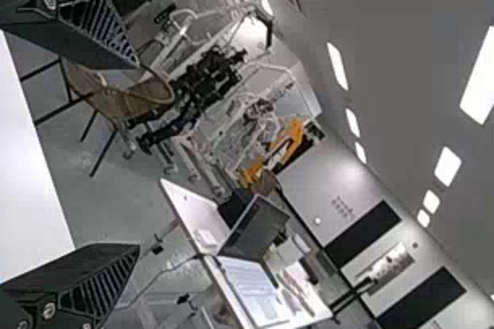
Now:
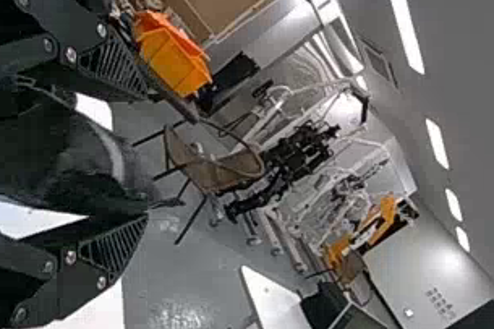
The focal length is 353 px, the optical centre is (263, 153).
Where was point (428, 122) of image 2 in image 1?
[329, 46]
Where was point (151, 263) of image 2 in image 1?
[67, 197]
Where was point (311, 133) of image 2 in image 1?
[219, 58]
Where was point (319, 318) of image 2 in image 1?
[234, 216]
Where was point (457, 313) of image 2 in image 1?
[356, 215]
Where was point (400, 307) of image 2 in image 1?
[311, 217]
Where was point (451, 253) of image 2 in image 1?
[351, 166]
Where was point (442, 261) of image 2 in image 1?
[344, 174]
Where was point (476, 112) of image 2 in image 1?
[369, 35]
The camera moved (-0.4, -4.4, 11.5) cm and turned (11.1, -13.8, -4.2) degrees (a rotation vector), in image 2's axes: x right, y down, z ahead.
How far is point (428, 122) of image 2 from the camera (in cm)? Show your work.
Match in image 1: (329, 46)
Lens distortion: small
Without the rotation = (329, 46) rotated by (-11.1, 13.8, 4.2) degrees = (424, 121)
Disparity in x = 424 - 428 = -4 px, too small to triangulate
Depth ≈ 514.3 cm
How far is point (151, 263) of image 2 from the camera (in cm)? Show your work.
Match in image 1: (67, 197)
Lens distortion: small
Without the rotation = (67, 197) rotated by (-11.1, 13.8, 4.2) degrees = (157, 250)
Disparity in y = 250 - 263 = -13 px
Pixels from centre = 250 - 153 = 97 px
Depth = (focal length * move down - pixels from centre * move ahead) / disparity = (353 * (-4.4) - 97 * 11.5) / (-13) = (-1553.2 - 1115.5) / (-13) = -2668.7 / (-13) = 205.3 cm
